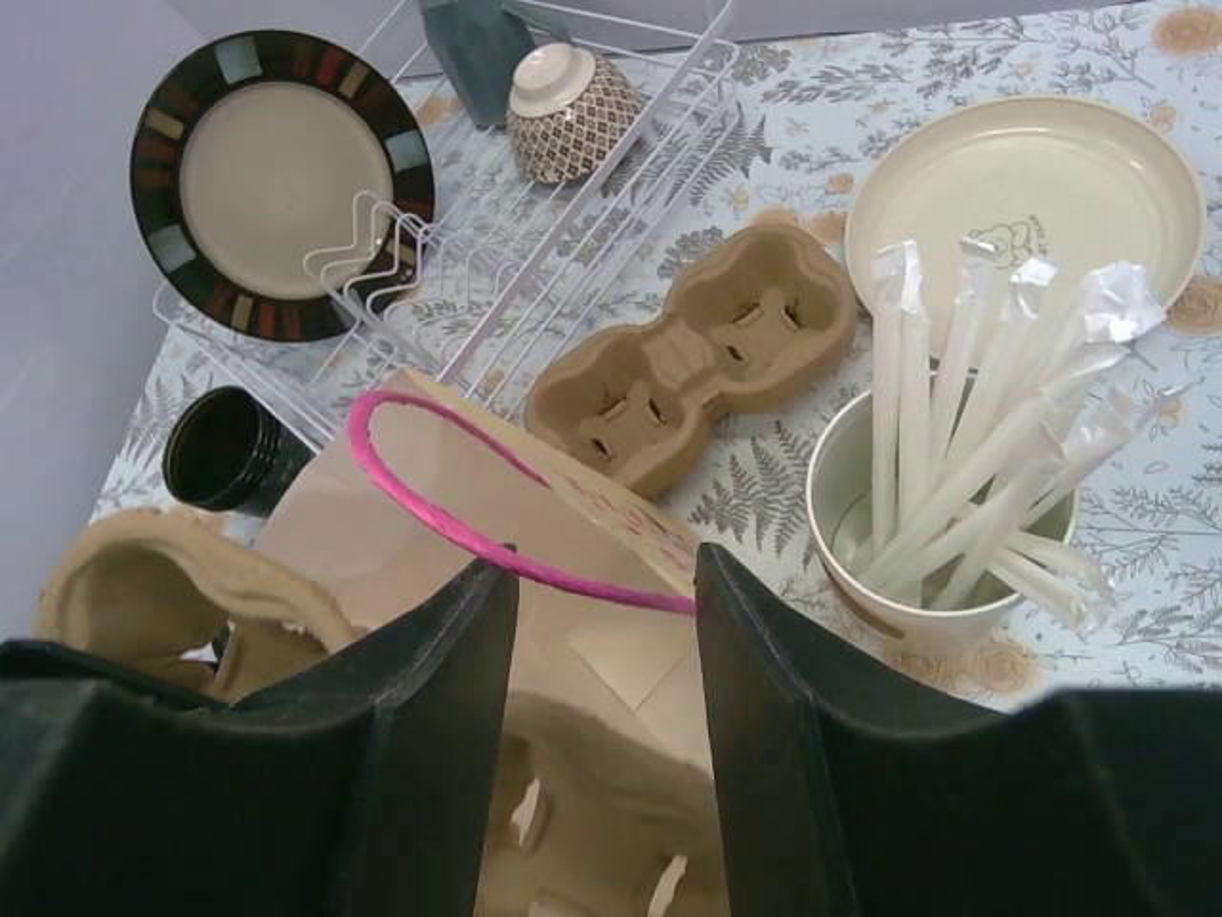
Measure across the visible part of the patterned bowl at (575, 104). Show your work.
Actual size ≈ 10.5 cm
Edges: (518, 168), (603, 59)
Apparent size = √((603 - 518)² + (168 - 59)²) = 138 px
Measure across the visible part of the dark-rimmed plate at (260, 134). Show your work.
Actual size ≈ 21.8 cm
Edges: (183, 299), (364, 61)
Apparent size = √((364 - 183)² + (299 - 61)²) = 299 px
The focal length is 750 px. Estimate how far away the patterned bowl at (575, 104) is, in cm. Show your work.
Depth = focal length × actual size / apparent size = 750 × 10.5 / 138 = 57.1 cm
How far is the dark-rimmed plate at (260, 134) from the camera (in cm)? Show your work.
Depth = focal length × actual size / apparent size = 750 × 21.8 / 299 = 54.7 cm
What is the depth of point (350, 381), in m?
0.64
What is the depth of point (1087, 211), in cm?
46.5
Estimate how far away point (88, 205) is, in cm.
70.9
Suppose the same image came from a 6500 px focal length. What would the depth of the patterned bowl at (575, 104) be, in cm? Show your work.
Depth = focal length × actual size / apparent size = 6500 × 10.5 / 138 = 494.6 cm
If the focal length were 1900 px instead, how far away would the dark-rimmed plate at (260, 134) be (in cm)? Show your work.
Depth = focal length × actual size / apparent size = 1900 × 21.8 / 299 = 138.5 cm
